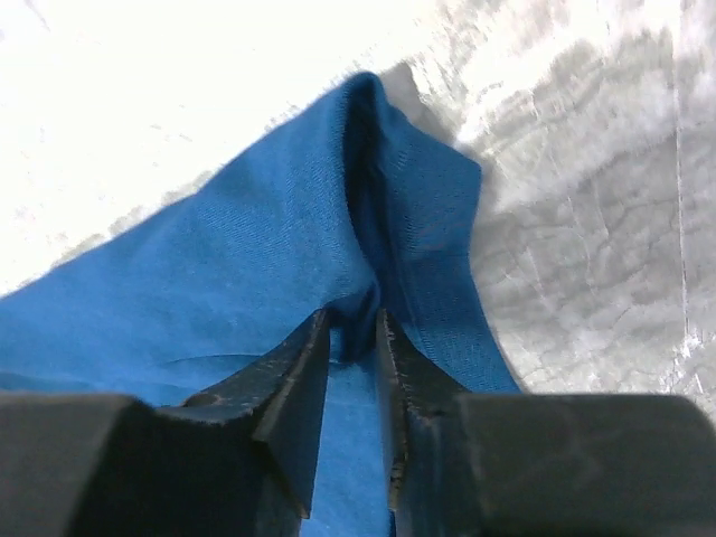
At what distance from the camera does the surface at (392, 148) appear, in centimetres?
roughly 12.7 cm
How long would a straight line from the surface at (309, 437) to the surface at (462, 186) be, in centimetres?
roughly 8.3 cm
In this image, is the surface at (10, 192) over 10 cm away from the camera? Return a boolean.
true
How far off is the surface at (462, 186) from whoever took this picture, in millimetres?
roughly 126 mm
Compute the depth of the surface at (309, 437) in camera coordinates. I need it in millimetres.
roughly 121 mm
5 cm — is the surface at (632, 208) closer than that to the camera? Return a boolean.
false
